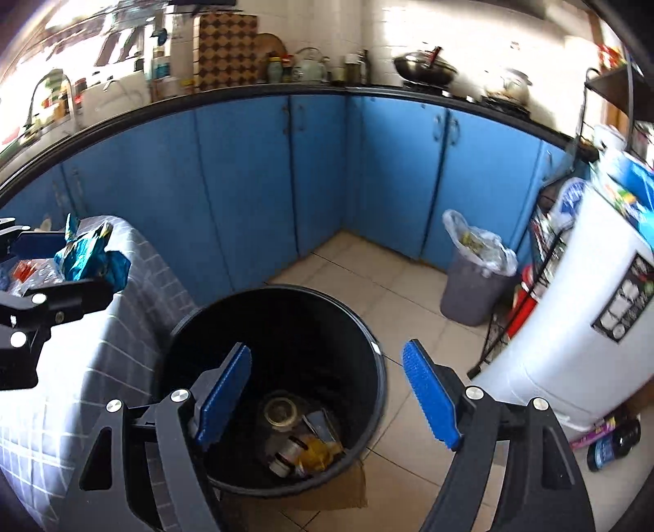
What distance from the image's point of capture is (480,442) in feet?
0.155

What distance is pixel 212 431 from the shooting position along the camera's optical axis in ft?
0.212

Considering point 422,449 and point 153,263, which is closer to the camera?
point 153,263

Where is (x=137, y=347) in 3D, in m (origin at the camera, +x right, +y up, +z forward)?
(-0.176, -0.064, 0.178)

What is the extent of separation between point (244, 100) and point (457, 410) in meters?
0.833

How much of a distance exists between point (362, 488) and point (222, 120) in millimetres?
909

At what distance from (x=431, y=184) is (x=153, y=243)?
1.021 m

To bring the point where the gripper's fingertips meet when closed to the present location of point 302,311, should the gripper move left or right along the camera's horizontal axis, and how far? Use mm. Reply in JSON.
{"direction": "left", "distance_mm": 30}

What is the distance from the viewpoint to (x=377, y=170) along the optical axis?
1049 mm

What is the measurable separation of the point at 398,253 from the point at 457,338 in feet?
1.830

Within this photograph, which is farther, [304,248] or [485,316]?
[304,248]

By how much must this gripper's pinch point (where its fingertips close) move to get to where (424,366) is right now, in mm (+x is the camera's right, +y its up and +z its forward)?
(38, 1, -38)

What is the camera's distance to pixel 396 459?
55.2 cm

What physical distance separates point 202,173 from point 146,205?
0.189 m

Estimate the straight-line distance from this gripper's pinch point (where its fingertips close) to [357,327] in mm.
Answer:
122

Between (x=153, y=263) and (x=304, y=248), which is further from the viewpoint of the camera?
(x=304, y=248)

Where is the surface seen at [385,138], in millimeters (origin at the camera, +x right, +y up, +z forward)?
(248, 593, 935)

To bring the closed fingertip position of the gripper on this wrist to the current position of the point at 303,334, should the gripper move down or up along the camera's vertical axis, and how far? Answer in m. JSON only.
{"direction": "down", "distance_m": 0.037}

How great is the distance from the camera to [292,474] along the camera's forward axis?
11.61 inches

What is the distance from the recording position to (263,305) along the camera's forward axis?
0.293 m

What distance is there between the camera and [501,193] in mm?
756

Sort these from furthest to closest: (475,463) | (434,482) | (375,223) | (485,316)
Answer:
(375,223)
(485,316)
(434,482)
(475,463)

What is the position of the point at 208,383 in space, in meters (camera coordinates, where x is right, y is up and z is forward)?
(-0.043, -0.038, 0.079)

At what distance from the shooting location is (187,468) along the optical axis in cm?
4.0

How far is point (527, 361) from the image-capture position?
34.9cm

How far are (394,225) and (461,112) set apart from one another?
0.620 metres

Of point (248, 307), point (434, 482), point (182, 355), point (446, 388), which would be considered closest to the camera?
point (446, 388)
